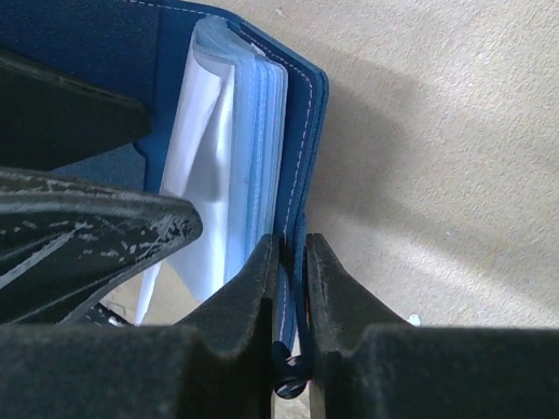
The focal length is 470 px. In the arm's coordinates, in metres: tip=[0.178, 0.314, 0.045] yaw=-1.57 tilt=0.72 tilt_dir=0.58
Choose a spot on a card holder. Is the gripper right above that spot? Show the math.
Card holder: at (106, 32)
Going straight down, the gripper lands at: (335, 208)
Offset right in the picture ≈ -0.075 m
Offset up in the picture ≈ 0.065 m
Picture right, in the arm's axes = (cos(yaw), sin(yaw)) = (cos(-1.57), sin(-1.57)) = (0.001, -1.000)
Picture up, in the arm's axes = (-sin(yaw), cos(yaw)) = (1.000, 0.001)
Move = offset right × picture right + offset up × picture up = -0.075 × (0.001, -1.000) + 0.065 × (1.000, 0.001) = (0.065, 0.075) m
Target = tip + move = (0.178, 0.314) + (0.065, 0.075) = (0.243, 0.389) m
Length of the move = √(0.065² + 0.075²) = 0.099 m
Lined up (within 0.02 m)? 0.099 ≥ 0.02, so no
